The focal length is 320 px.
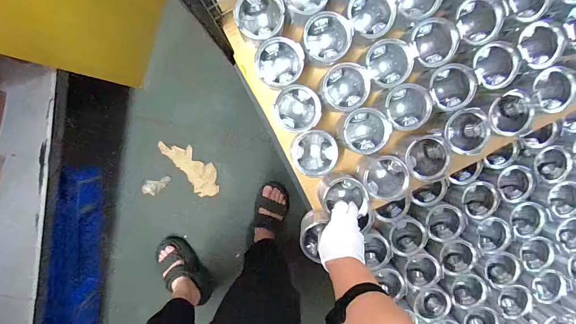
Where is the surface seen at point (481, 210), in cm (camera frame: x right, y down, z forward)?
(43.9, 11.0, 71.8)

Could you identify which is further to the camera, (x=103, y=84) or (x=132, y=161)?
(x=132, y=161)

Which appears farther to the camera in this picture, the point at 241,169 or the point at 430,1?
the point at 241,169

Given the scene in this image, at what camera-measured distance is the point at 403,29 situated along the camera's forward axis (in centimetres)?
61.4

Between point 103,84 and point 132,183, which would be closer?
point 103,84

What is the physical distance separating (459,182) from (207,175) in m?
0.81

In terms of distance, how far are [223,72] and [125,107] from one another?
359 mm

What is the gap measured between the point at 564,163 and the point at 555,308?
0.35 meters

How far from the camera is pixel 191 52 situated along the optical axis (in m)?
1.06

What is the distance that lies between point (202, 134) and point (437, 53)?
799 millimetres

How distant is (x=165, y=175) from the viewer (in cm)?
114.0

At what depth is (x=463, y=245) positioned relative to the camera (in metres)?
0.72

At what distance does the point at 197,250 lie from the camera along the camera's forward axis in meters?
1.15

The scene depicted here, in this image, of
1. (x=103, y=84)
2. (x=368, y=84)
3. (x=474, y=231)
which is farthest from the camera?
(x=103, y=84)

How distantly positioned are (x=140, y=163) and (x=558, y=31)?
3.873ft

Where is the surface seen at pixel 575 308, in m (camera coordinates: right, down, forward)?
(0.672, 0.341, 0.739)

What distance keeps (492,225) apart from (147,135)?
3.457 feet

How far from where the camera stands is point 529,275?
2.379 ft

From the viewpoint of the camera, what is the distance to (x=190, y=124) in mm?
1123

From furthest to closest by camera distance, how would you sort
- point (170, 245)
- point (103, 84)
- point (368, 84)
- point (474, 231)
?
1. point (170, 245)
2. point (103, 84)
3. point (474, 231)
4. point (368, 84)

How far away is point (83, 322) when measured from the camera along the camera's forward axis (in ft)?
3.47

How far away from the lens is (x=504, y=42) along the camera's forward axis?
59.4cm

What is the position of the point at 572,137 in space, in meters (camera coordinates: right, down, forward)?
(0.667, -0.058, 0.743)
